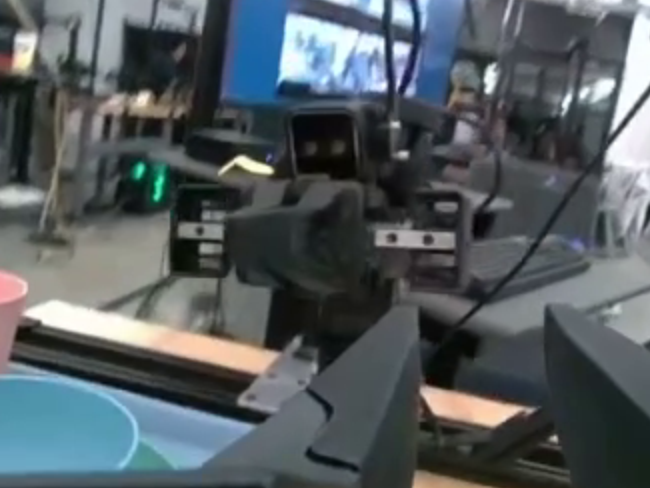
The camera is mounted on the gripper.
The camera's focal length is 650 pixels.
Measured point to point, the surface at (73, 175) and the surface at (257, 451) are four hundred sixty-two centimetres apart.
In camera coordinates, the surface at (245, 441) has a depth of seven centimetres.
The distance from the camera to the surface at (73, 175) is four hundred thirty-eight centimetres.
